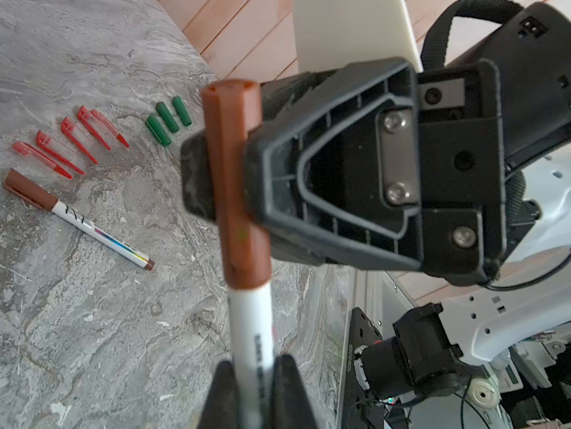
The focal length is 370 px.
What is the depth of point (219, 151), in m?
0.075
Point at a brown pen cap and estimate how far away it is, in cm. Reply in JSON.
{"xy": [230, 97], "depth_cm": 7.4}
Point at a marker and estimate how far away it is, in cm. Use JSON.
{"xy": [19, 185], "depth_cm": 29.4}
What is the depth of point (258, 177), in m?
0.073
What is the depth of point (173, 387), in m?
0.312
